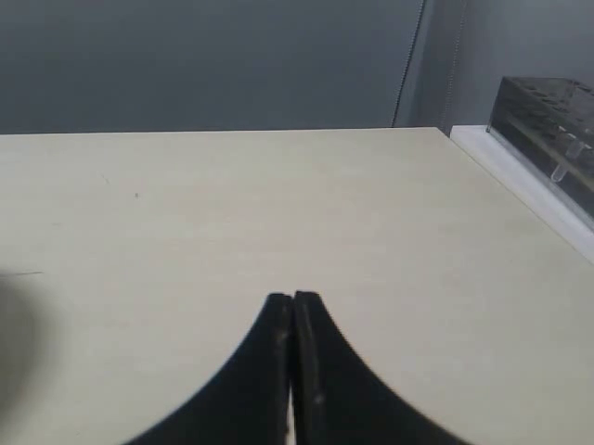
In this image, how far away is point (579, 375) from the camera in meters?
0.336

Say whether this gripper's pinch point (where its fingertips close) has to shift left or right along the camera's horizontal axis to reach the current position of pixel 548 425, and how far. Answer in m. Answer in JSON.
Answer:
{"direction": "right", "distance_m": 0.166}

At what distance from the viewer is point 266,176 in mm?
558

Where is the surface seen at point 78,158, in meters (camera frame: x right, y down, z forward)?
(-0.270, -0.055, 0.573)

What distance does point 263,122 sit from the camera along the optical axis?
888 mm

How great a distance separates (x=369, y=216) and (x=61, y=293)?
0.302 metres

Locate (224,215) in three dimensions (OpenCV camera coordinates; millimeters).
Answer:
(-76, 13, 483)

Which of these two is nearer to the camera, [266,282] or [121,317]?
[121,317]

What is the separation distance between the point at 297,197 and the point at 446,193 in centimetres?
17.9

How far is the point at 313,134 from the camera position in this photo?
669mm

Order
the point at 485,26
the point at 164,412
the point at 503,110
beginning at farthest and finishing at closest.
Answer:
1. the point at 485,26
2. the point at 503,110
3. the point at 164,412

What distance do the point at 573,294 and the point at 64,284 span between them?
0.440 m

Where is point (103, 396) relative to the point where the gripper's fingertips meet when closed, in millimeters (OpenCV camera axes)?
(-126, 95, 183)

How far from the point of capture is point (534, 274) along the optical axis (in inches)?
16.83

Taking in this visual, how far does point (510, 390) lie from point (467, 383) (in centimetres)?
2.9

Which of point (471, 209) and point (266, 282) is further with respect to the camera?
point (471, 209)

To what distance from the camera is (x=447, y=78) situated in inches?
36.29

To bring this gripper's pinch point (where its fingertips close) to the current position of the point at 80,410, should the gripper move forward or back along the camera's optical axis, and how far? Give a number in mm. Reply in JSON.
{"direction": "forward", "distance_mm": 174}

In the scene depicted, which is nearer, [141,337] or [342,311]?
[141,337]

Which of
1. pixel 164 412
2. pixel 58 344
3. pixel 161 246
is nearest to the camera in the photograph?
pixel 164 412

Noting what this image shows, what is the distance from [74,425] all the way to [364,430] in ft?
0.946

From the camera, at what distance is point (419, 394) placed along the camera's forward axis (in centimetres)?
31.6

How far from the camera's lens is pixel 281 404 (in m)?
0.069

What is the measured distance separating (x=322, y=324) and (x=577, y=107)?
1.989ft

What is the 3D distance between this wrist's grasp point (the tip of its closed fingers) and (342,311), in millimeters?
265

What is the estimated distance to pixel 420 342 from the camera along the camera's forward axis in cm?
35.4

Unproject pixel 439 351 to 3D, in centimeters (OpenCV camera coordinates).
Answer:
(10.8, 11.2, 34.7)
